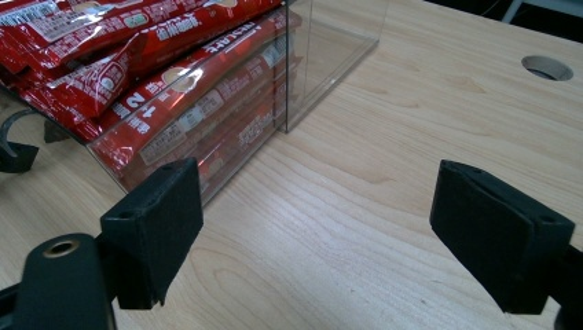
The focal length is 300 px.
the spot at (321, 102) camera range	281 mm
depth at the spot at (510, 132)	261 mm
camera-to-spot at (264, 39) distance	182 mm
